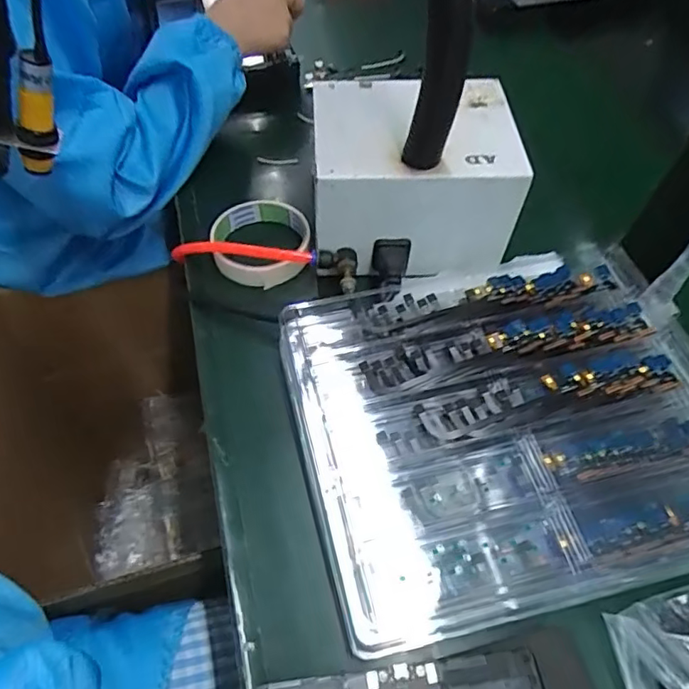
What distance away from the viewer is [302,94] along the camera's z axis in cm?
62.4

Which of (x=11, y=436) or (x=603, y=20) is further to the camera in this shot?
(x=11, y=436)

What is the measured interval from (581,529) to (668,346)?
0.495 feet

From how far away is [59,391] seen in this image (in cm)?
93.1

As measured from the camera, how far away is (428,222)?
42.8 cm

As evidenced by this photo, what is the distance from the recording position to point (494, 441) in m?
0.345

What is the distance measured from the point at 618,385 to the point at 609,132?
480mm

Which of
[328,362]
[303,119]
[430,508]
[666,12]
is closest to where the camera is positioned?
[430,508]

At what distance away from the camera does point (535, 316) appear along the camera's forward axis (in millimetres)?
398

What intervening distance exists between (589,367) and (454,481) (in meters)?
0.125

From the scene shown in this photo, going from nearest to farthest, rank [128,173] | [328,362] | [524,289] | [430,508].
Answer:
1. [430,508]
2. [328,362]
3. [524,289]
4. [128,173]

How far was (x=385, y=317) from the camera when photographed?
0.396 m

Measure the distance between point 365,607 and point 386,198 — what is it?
277mm

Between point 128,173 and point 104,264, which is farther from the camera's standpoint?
point 104,264

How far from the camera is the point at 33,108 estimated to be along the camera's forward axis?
11.95 inches

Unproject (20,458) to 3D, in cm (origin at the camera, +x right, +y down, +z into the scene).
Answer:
(-58.3, 20.7, 94.9)

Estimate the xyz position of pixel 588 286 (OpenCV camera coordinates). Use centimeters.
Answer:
(18.3, -4.3, 41.8)

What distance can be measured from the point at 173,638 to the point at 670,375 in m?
0.443

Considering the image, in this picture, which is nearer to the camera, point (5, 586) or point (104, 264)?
point (5, 586)

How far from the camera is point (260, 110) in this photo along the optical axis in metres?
0.630

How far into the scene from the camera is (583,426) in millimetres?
355

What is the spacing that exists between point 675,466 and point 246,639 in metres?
0.278

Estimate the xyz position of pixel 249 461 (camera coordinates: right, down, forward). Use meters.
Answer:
(-0.066, 0.081, 0.372)
